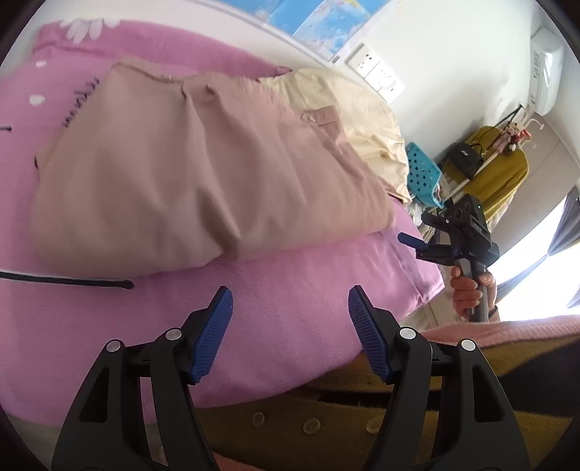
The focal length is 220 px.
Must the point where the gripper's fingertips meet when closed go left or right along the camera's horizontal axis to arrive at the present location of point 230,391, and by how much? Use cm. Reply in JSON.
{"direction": "left", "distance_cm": 3.3}

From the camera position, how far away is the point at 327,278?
202 mm

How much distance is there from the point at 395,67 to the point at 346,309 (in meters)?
0.717

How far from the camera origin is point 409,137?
831 mm

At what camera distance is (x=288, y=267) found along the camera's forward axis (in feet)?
0.595

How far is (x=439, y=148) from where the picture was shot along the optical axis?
0.980 metres

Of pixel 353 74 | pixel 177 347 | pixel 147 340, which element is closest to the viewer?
pixel 177 347

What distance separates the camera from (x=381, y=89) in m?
0.562

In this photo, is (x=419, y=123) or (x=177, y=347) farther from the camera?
(x=419, y=123)

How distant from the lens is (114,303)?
3.51 inches

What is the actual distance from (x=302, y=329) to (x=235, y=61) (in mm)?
506

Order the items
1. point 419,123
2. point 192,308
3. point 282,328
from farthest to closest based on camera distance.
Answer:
point 419,123, point 282,328, point 192,308

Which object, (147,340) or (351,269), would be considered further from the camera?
(351,269)

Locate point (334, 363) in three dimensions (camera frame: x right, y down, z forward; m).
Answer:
(0.033, 0.098, 0.147)

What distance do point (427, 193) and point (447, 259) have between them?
67.2 cm

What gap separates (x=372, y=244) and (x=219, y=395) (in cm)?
26.7

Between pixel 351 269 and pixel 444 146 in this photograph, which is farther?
pixel 444 146

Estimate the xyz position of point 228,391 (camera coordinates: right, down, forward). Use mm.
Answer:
(-34, 87, 98)

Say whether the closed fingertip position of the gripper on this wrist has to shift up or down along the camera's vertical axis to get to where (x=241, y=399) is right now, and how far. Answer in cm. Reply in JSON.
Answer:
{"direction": "down", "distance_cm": 5.9}

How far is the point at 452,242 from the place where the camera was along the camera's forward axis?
0.900ft

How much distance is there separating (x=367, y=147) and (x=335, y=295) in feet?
1.259

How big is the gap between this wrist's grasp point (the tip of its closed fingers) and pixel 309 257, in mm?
77

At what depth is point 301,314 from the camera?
161 millimetres

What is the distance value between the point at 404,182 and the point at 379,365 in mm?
515

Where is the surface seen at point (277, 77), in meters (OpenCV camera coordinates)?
(-0.026, -0.330, 0.386)

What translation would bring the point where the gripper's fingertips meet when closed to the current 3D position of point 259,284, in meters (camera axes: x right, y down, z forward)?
(-0.022, 0.001, 0.025)

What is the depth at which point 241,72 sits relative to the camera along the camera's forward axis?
15.36 inches
